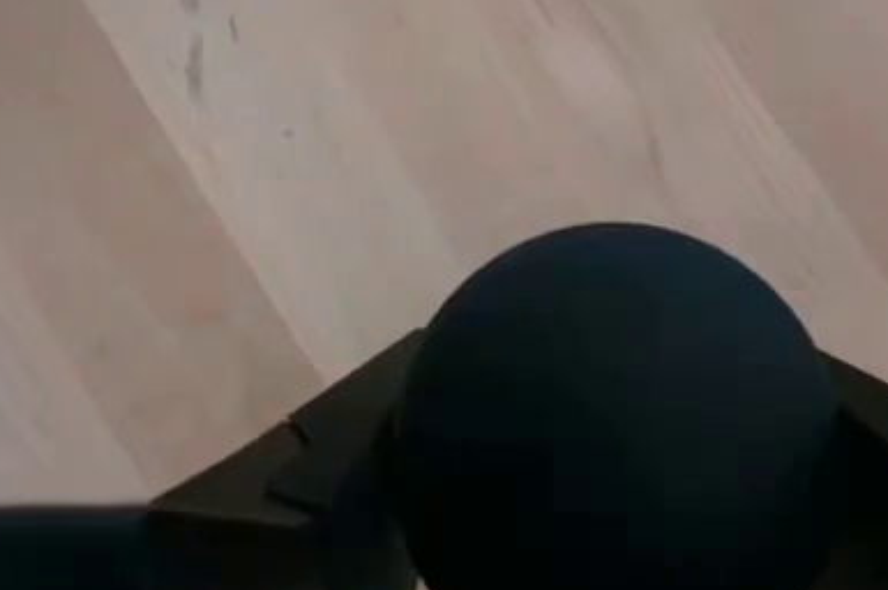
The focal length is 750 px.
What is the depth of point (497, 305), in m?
0.08
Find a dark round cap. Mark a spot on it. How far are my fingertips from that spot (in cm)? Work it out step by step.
Where the fingertips would meet: pixel (593, 357), depth ≈ 10.9 cm
Dark round cap: pixel (616, 466), depth ≈ 7.1 cm
Ahead = object depth - fingertip depth = 7.1 - 10.9 = -3.8 cm
Right of the fingertips ≈ -0.1 cm
Down from the fingertips ≈ 0.4 cm
Total distance = √(ahead² + right² + down²) = √((-3.8)² + (-0.1)² + 0.4²) = 3.8 cm
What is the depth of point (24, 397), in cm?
18.0
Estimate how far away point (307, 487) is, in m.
0.06
